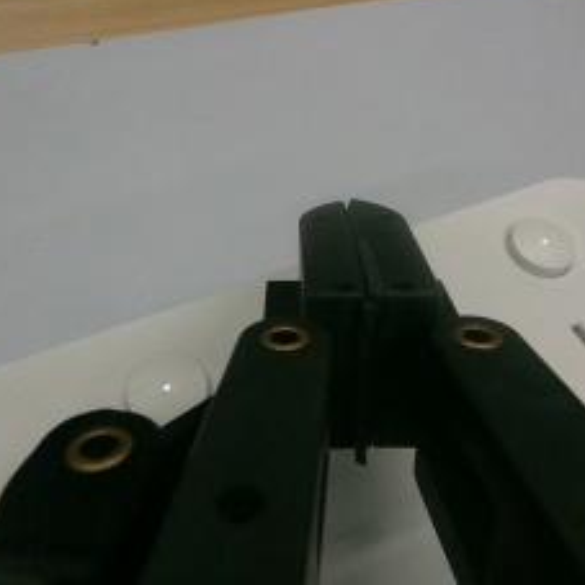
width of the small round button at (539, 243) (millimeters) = 15
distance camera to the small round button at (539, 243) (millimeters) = 121
